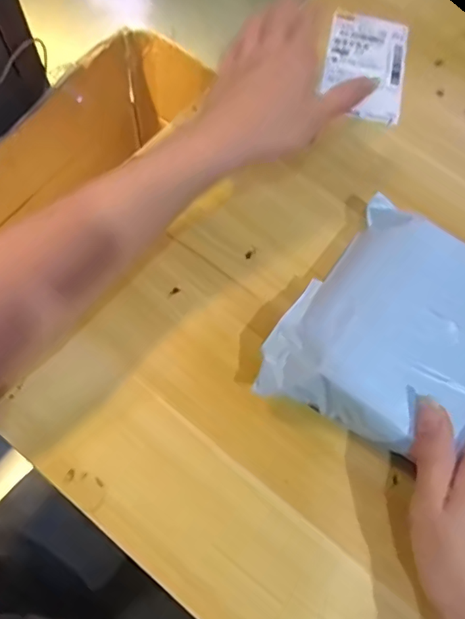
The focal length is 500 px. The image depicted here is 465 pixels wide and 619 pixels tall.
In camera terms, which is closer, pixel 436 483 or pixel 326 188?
pixel 436 483

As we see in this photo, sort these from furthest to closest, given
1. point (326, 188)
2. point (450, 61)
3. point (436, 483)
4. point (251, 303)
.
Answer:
point (450, 61)
point (326, 188)
point (251, 303)
point (436, 483)

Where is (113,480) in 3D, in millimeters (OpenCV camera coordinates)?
(-80, 115, 334)

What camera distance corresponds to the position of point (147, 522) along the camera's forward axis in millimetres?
328

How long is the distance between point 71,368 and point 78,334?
26mm

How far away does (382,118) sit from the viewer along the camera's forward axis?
1.516 feet

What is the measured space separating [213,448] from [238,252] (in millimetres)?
155

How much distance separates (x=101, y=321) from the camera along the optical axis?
377 millimetres

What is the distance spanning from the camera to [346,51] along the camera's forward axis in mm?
492

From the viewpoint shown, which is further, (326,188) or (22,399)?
(326,188)

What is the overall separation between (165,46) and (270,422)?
0.677 metres

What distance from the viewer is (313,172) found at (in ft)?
1.424

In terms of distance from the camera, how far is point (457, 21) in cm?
51.5

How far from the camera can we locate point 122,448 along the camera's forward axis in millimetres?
341

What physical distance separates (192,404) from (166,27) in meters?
1.594

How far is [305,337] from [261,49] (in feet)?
0.713

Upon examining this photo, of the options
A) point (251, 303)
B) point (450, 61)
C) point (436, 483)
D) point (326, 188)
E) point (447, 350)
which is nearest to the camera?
point (436, 483)

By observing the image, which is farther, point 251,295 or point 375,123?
point 375,123

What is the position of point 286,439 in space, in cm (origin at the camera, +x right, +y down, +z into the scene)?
(3.7, 9.0, 34.8)

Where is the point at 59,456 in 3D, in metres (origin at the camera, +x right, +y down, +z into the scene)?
(-0.117, 0.100, 0.337)

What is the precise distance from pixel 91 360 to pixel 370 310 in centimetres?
20.4

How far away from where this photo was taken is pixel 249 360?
369mm

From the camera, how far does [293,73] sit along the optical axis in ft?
1.171
